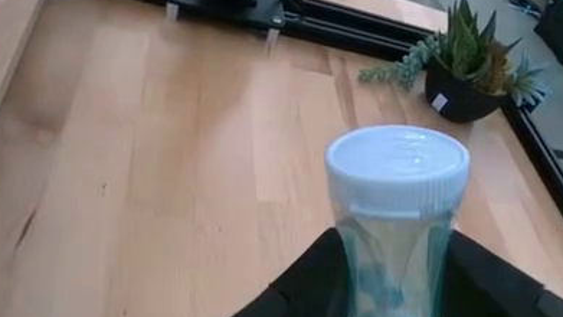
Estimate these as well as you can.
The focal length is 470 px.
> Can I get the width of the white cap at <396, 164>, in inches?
roughly 1.0in
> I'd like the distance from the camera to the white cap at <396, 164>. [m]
roughly 0.083m
